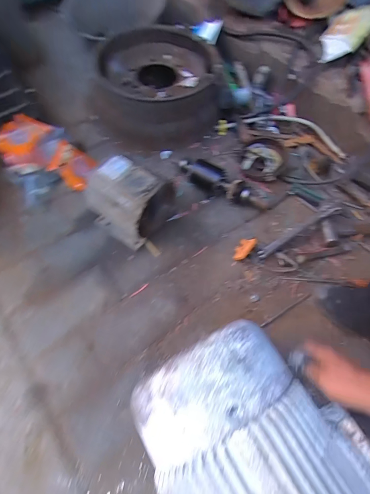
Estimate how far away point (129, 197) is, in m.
0.62
